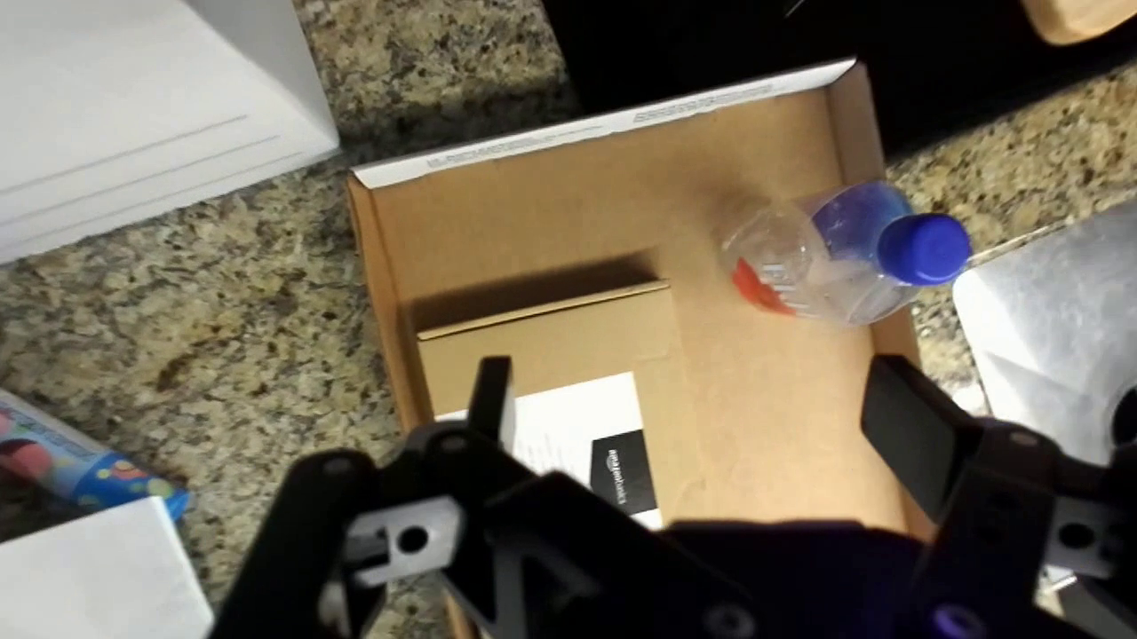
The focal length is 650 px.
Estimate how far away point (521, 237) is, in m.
0.427
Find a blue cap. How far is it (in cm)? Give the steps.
Location: (926, 245)
Endpoints: (923, 215), (923, 285)
Size in the image = 285 − 215 = 70 px
Real size ≈ 2.9 cm
Distance = focal length × real size ÷ size in the image = 650 × 2.9 ÷ 70 = 26.9 cm
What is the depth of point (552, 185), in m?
0.427
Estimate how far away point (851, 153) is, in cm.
43.2
